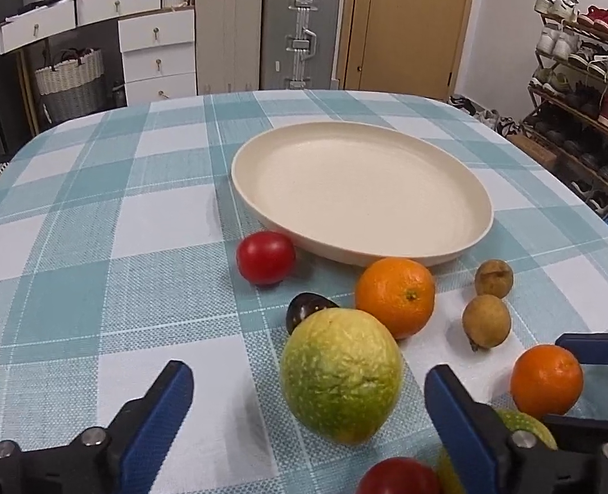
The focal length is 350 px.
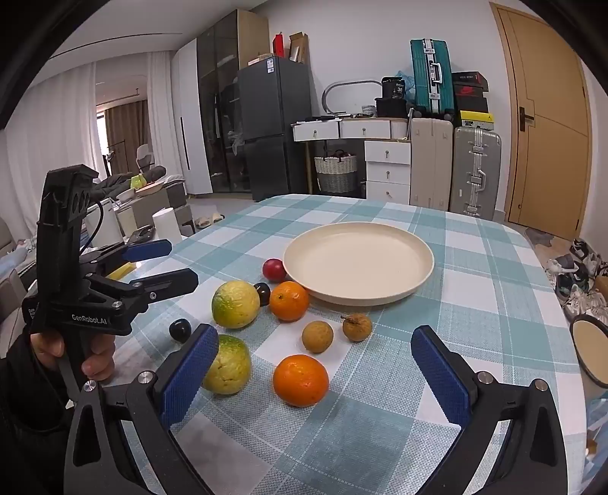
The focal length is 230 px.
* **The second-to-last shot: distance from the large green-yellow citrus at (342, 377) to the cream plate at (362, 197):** 18 centimetres.
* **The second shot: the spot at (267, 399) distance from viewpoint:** 16 centimetres.
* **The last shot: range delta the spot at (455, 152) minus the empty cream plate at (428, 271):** 95 centimetres.
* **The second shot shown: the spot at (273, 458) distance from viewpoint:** 12 centimetres.
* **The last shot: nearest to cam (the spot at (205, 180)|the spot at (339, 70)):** The spot at (339, 70).
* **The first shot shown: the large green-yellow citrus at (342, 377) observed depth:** 10 centimetres.
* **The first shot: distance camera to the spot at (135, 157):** 31 centimetres.
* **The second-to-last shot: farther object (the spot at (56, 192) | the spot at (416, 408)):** The spot at (56, 192).
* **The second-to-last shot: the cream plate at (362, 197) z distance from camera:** 26 centimetres.
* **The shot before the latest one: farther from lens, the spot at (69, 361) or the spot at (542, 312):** The spot at (542, 312).
